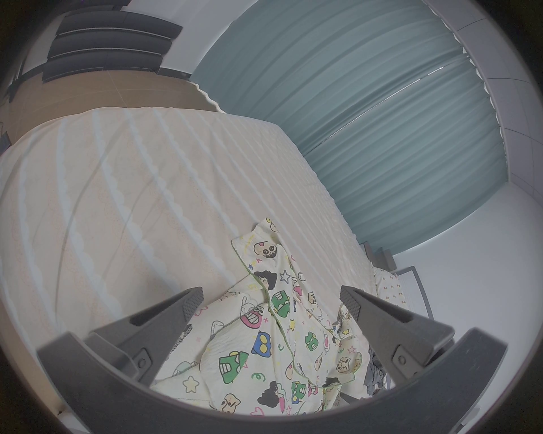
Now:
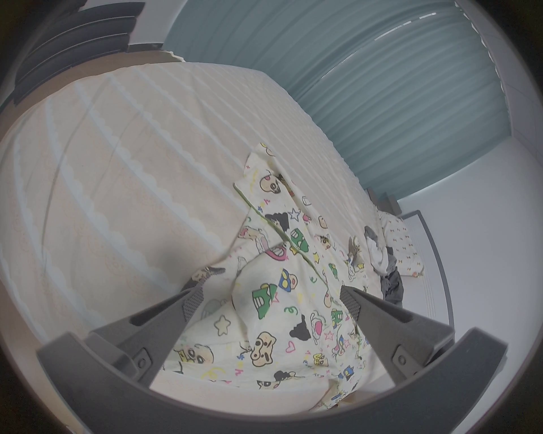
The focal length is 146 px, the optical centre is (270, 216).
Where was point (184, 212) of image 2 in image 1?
hidden
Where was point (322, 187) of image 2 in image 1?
[320, 256]
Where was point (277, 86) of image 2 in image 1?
[289, 141]
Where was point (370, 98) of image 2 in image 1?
[374, 158]
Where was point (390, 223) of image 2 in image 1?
[385, 280]
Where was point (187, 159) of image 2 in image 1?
[196, 241]
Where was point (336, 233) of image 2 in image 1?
[326, 303]
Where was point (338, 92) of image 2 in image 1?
[344, 151]
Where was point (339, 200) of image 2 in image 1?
[334, 267]
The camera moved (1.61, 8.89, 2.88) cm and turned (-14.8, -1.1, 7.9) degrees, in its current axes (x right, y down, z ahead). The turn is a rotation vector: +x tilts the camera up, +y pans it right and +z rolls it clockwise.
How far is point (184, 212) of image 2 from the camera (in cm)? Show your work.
In image 1: hidden, so can't triangulate
Estimated depth ≈ 17.2 cm
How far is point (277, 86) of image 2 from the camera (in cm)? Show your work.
In image 1: (289, 141)
Lens distortion: too large to triangulate
Estimated depth ≈ 81.2 cm
